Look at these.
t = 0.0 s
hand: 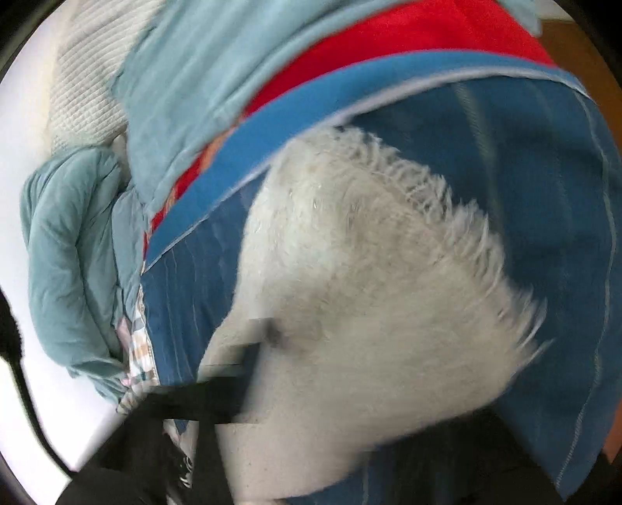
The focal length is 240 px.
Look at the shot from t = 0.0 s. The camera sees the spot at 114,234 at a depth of 14 inches.
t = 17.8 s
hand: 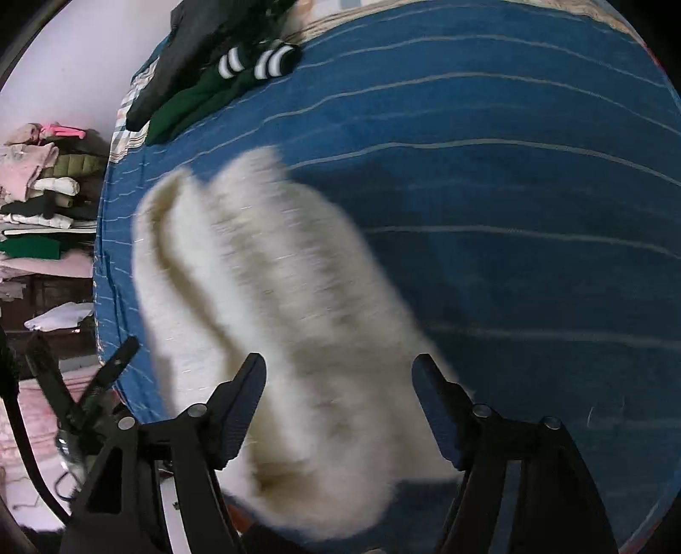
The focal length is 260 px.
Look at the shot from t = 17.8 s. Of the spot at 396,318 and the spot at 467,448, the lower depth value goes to the spot at 467,448.
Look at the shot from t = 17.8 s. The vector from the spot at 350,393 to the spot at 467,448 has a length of 4 inches.
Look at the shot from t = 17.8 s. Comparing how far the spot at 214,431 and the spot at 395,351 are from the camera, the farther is the spot at 395,351.
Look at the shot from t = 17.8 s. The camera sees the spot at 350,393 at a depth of 6 inches.
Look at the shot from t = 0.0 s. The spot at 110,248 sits 14 inches from the camera.
